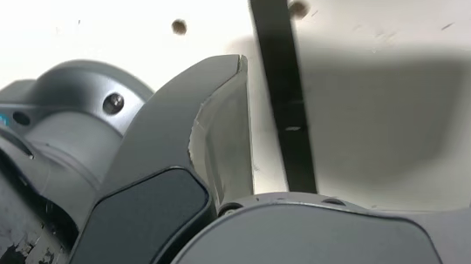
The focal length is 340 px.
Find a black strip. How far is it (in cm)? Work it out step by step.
Position in the image: (282, 102)
Edges: (269, 96), (302, 91)
Size in pixels = √((302 − 269)² + (96 − 91)²) = 33 px
Physical size ≈ 1.9 cm
Distance = focal length × physical size / size in pixels = 340 × 1.9 / 33 = 19.6 cm
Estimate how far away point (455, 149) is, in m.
0.19
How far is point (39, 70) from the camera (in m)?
0.22
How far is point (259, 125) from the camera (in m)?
0.21
